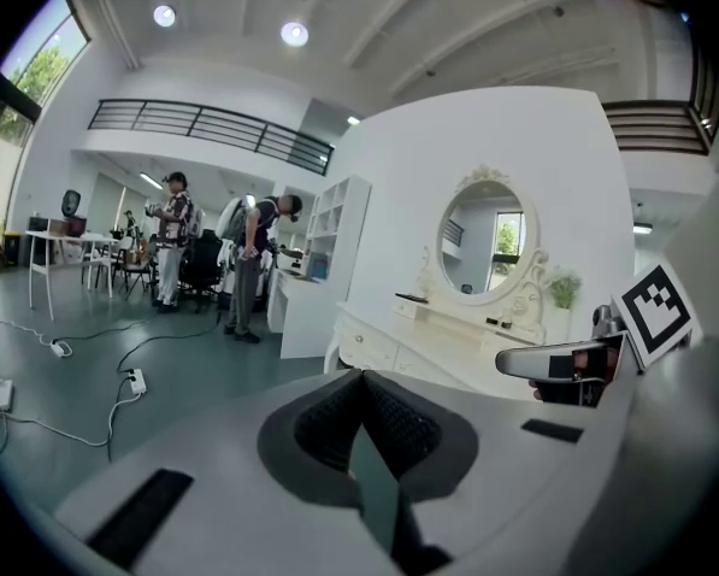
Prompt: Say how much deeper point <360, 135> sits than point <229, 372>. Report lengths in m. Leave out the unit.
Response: 1.17

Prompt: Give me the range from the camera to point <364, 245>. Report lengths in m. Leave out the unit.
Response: 1.71

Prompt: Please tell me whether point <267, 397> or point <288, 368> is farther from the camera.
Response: point <288, 368>

